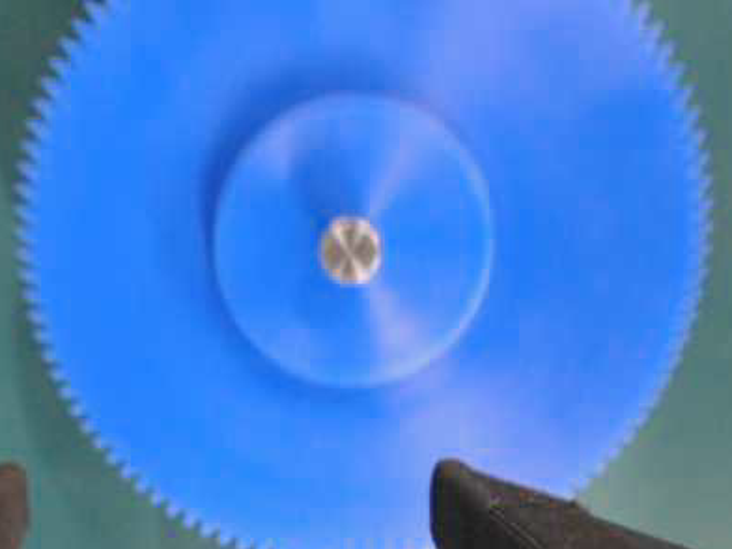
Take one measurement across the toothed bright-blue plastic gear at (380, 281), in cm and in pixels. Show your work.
True size ≈ 15.1 cm
Endpoints: (27, 281), (701, 281)
Size in the image = 701 - 27 = 674 px
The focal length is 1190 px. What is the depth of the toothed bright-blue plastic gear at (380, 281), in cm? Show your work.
Distance = focal length * true size / size in the image = 1190 * 15.1 / 674 = 26.7 cm
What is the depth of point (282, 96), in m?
0.261
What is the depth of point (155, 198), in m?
0.268
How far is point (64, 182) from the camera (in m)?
0.268
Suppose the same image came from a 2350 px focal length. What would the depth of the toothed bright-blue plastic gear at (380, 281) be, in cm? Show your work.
Distance = focal length * true size / size in the image = 2350 * 15.1 / 674 = 52.6 cm
